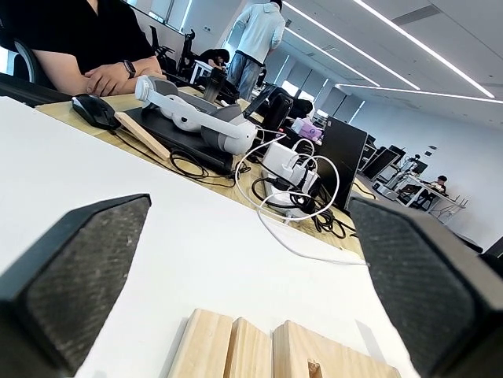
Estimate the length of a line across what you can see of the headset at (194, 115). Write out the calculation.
Real span ≈ 29.9 cm
Edge pixels: (135, 95), (255, 136)
Span in pixels = sqrt((255 - 135)^2 + (136 - 95)^2) = 127 px
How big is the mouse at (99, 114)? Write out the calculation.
Real span ≈ 10.3 cm
Edge pixels: (78, 94), (114, 128)
Span in pixels = sqrt((114 - 78)^2 + (128 - 94)^2) = 50 px
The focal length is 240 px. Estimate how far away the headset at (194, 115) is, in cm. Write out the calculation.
Distance from the camera = focal length * real span / span in pixels = 240 * 29.9 / 127 = 56.5 cm
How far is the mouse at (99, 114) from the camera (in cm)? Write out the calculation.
Distance from the camera = focal length * real span / span in pixels = 240 * 10.3 / 50 = 49.4 cm
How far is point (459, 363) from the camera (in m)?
0.048
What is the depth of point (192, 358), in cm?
18.4
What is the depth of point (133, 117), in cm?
54.1
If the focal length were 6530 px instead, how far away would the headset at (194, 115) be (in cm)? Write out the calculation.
Distance from the camera = focal length * real span / span in pixels = 6530 * 29.9 / 127 = 1537.4 cm
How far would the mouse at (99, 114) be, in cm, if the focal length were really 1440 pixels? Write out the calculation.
Distance from the camera = focal length * real span / span in pixels = 1440 * 10.3 / 50 = 296.6 cm
